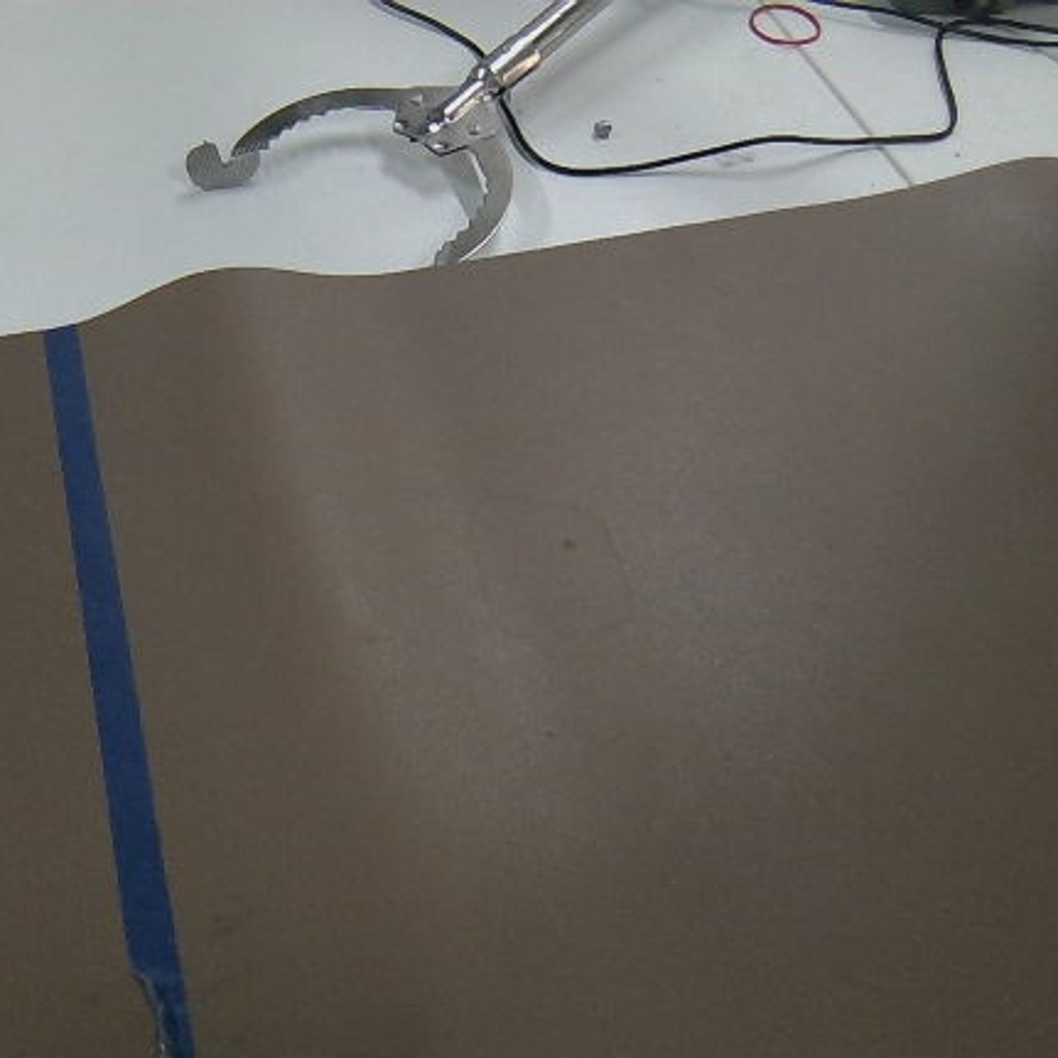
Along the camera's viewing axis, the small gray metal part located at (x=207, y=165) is 0.53 m out.
